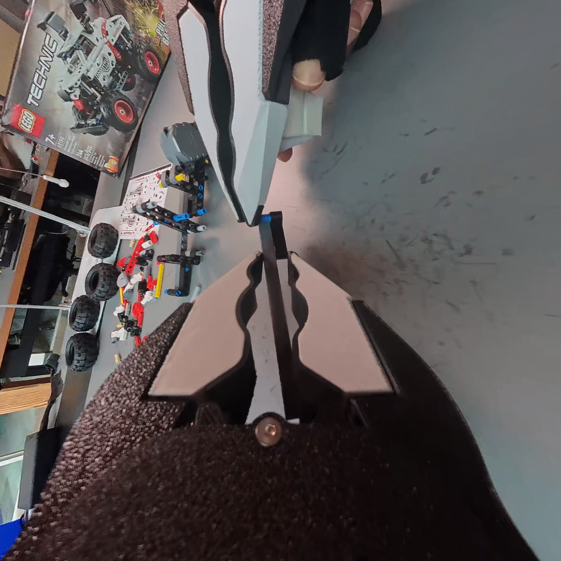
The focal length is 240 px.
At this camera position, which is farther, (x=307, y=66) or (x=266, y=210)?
(x=266, y=210)

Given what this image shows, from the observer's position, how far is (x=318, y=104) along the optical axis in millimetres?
133

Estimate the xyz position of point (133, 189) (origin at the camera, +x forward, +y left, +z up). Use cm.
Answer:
(37.3, 23.2, 14.5)

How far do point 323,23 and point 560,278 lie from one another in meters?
0.142

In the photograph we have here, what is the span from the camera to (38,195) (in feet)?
4.110

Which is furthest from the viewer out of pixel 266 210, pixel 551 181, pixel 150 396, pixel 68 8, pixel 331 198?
pixel 68 8

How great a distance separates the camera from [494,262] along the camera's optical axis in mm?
108

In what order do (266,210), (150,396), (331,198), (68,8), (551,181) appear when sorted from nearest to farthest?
(150,396) → (551,181) → (331,198) → (266,210) → (68,8)

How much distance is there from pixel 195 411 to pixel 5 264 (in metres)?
1.995

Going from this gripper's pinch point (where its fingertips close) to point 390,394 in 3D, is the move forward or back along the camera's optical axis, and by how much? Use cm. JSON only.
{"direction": "back", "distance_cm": 8.9}

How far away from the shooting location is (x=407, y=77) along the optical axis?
14.6 centimetres

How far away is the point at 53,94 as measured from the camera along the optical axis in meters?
0.328

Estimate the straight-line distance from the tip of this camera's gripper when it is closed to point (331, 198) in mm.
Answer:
56

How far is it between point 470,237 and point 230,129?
0.130 m

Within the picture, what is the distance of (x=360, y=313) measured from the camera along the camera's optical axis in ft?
0.296

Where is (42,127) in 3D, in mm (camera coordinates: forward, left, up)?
(339, 342, 220)

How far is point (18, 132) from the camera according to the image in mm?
327

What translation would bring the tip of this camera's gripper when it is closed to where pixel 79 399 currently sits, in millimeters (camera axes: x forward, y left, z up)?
(210, 310, -199)

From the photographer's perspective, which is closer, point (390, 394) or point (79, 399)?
point (390, 394)

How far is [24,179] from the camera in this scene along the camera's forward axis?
1575 millimetres

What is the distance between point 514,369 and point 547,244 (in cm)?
5.4

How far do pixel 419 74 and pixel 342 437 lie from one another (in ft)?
0.644

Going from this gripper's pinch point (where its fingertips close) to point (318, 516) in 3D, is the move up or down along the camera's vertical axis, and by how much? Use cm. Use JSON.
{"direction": "down", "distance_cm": 5.5}

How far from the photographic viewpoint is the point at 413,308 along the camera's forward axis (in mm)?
124

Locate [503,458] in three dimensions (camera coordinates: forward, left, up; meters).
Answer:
(0.096, -0.091, -0.073)

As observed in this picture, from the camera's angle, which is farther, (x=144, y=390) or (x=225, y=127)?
(x=225, y=127)

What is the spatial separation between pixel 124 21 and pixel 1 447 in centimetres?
540.5
